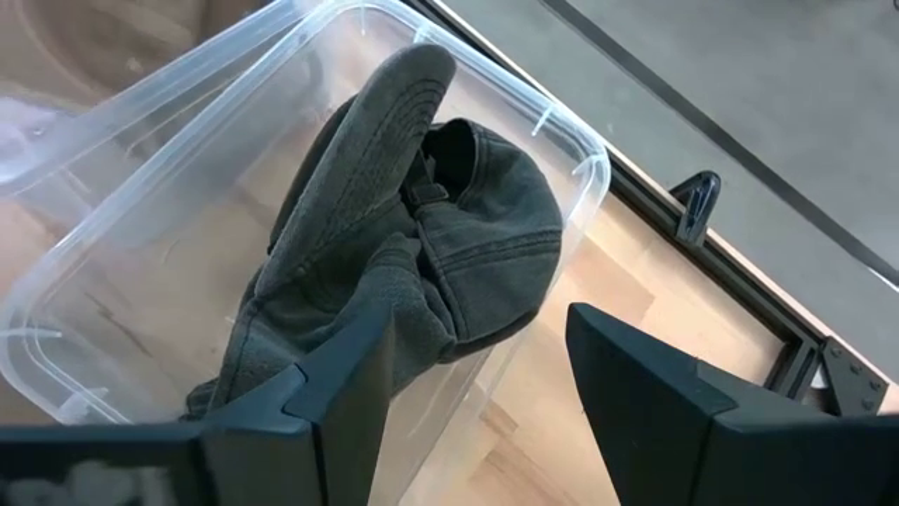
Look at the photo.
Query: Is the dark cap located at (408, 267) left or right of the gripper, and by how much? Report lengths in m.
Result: Left by 0.025 m
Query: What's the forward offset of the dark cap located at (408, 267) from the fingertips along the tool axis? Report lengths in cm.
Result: 5.9 cm
